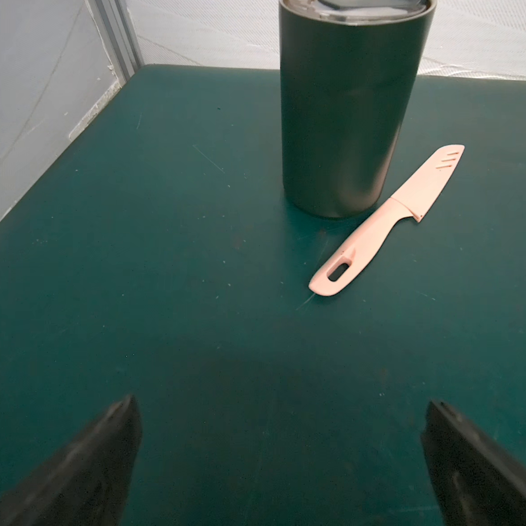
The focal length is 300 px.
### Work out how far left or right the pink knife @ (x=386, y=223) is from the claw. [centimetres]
7.4 to the right

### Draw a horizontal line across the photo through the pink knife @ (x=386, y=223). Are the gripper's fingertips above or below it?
below

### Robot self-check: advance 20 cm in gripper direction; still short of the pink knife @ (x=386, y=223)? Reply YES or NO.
NO

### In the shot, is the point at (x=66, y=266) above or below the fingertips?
above

